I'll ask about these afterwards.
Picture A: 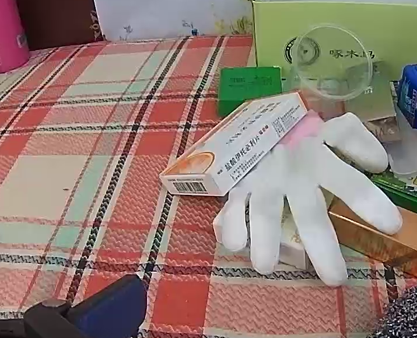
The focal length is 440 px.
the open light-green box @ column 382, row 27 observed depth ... 14.9 inches.
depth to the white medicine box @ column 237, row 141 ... 11.9 inches.
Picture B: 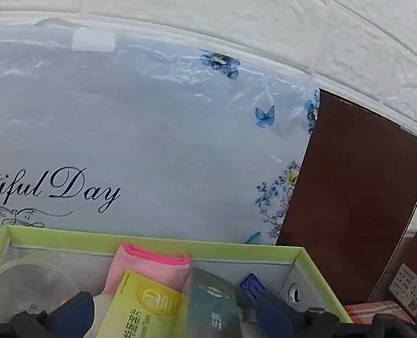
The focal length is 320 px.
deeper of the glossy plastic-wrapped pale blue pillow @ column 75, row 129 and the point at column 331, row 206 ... The point at column 331, row 206.
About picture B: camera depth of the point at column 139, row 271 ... 9.5 inches.
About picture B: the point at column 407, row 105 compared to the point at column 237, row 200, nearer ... The point at column 237, row 200.
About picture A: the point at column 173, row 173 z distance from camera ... 12.3 inches.
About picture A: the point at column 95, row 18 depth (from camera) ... 23.0 inches.
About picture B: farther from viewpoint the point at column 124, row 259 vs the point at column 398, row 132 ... The point at column 398, row 132.
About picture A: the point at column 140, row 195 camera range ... 13.2 inches.
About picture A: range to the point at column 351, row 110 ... 12.2 inches.
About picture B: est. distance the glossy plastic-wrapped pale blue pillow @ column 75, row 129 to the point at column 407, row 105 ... 13.6 inches.
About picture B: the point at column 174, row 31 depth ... 9.0 inches.
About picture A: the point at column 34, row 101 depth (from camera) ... 18.5 inches.
